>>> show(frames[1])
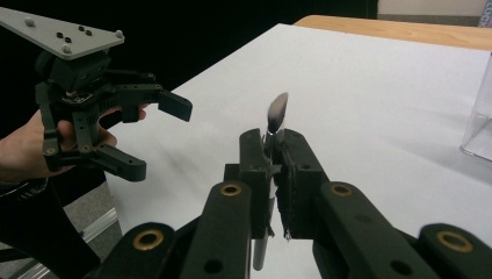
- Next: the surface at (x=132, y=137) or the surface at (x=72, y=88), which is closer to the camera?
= surface at (x=72, y=88)
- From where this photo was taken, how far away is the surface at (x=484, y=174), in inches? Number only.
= 8.8
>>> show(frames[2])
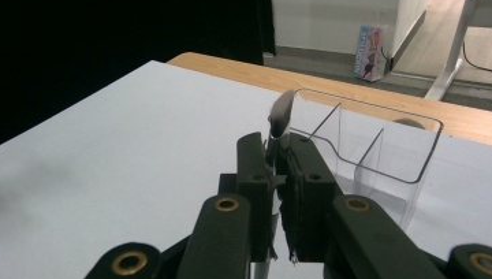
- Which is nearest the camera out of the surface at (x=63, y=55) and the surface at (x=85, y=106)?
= surface at (x=85, y=106)
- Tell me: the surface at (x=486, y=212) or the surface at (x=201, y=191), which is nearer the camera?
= surface at (x=486, y=212)
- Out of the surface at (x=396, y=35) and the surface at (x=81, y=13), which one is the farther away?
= surface at (x=396, y=35)
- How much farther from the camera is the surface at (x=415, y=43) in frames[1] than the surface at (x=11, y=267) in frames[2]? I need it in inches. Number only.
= 3.0
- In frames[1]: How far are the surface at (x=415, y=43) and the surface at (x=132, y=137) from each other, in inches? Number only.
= 19.6
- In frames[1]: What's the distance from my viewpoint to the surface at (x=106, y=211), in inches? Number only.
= 46.2
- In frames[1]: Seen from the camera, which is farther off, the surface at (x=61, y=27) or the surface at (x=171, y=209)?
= surface at (x=171, y=209)
